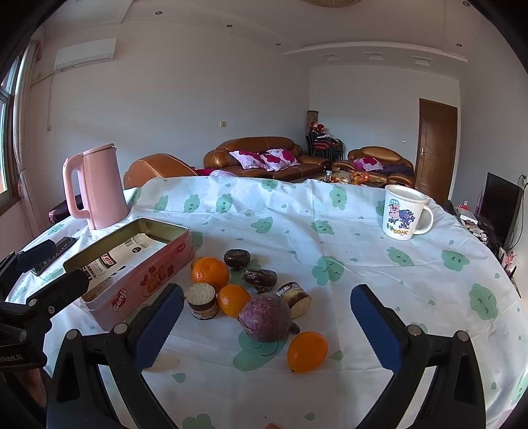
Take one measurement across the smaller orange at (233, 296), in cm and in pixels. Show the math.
Actual size ≈ 3.6 cm
Endpoints: (221, 312), (242, 286)
Size in pixels = √((242 - 221)² + (312 - 286)²) = 33 px
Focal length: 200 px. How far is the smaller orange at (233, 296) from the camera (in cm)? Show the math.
Depth = focal length · actual size / size in pixels = 200 · 3.6 / 33 = 21.8 cm
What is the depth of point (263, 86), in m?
3.099
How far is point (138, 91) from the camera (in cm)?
168.7
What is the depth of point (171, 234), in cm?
33.8
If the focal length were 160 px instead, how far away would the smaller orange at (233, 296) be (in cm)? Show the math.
Depth = focal length · actual size / size in pixels = 160 · 3.6 / 33 = 17.5 cm
